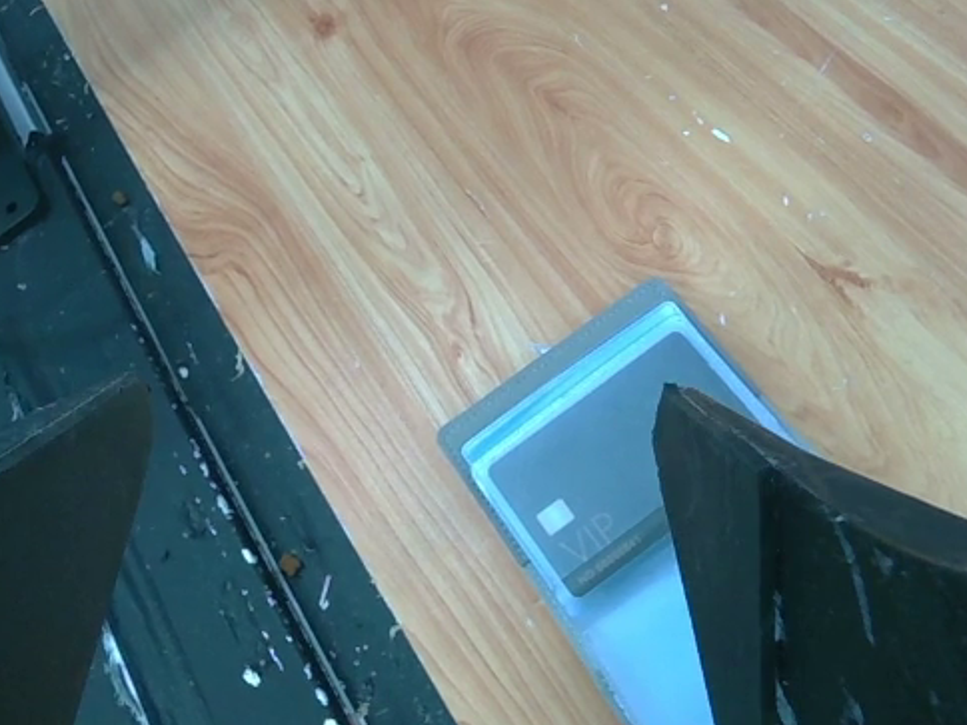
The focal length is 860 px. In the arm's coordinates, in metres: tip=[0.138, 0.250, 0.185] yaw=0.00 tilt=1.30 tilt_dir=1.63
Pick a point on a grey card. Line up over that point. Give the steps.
Grey card: pixel (588, 500)
Going straight down, the gripper lands at: (536, 534)
Error right in the picture ≈ 0.019 m
Error up in the picture ≈ 0.010 m
Picture right, in the arm's axes = (cos(yaw), sin(yaw)) = (cos(0.00), sin(0.00)) = (1.000, 0.000)
Picture up, in the arm's axes = (-sin(yaw), cos(yaw)) = (0.000, 1.000)
Move = error right · picture right + error up · picture up = 0.019 · (1.000, 0.000) + 0.010 · (0.000, 1.000) = (0.019, 0.010) m
New position = tip + move = (0.138, 0.250) + (0.019, 0.010) = (0.157, 0.260) m
Distance to move = √(0.019² + 0.010²) = 0.021 m
Already lined up (within 0.02 m)? 0.021 ≥ 0.02, so no
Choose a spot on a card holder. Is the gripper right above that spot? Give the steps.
Card holder: pixel (664, 670)
Going straight down, the gripper lands at: (536, 534)
Error right in the picture ≈ 0.038 m
Error up in the picture ≈ -0.044 m
Picture right, in the arm's axes = (cos(yaw), sin(yaw)) = (cos(0.00), sin(0.00)) = (1.000, 0.000)
Picture up, in the arm's axes = (-sin(yaw), cos(yaw)) = (0.000, 1.000)
Move = error right · picture right + error up · picture up = 0.038 · (1.000, 0.000) + (-0.044) · (0.000, 1.000) = (0.038, -0.044) m
New position = tip + move = (0.138, 0.250) + (0.038, -0.044) = (0.176, 0.206) m
Distance to move = √(0.038² + (-0.044)²) = 0.058 m
Lined up (within 0.02 m)? 0.058 ≥ 0.02, so no
